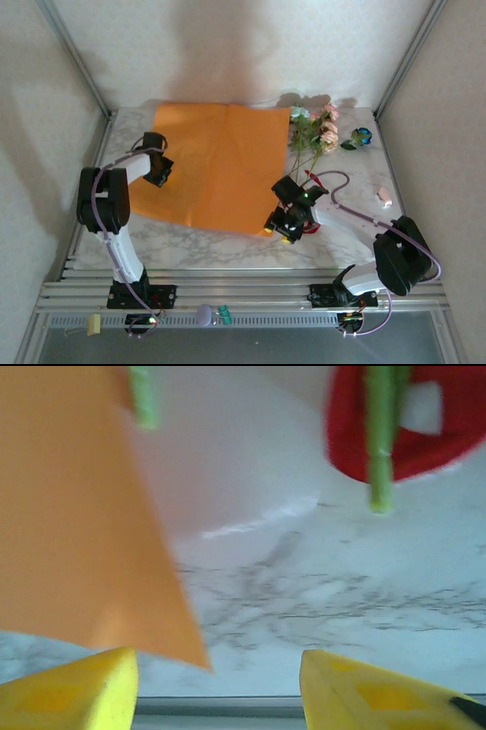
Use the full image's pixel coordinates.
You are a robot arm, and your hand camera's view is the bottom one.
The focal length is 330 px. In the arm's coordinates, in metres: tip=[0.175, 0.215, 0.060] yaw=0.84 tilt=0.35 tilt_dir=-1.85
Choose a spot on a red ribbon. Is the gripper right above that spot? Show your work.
Red ribbon: pixel (462, 397)
Going straight down, the gripper lands at: (259, 560)
Error right in the picture ≈ 0.049 m
Error up in the picture ≈ 0.065 m
Picture right, in the arm's axes = (cos(yaw), sin(yaw)) = (cos(0.84), sin(0.84)) = (0.667, 0.745)
Picture up, in the arm's axes = (-sin(yaw), cos(yaw)) = (-0.745, 0.667)
Move = error right × picture right + error up × picture up = 0.049 × (0.667, 0.745) + 0.065 × (-0.745, 0.667) = (-0.016, 0.080) m
New position = tip + move = (0.175, 0.215) + (-0.016, 0.080) = (0.159, 0.295) m
Distance to move = √((-0.016)² + 0.080²) = 0.082 m
Lined up (within 0.02 m)? 0.082 ≥ 0.02, so no
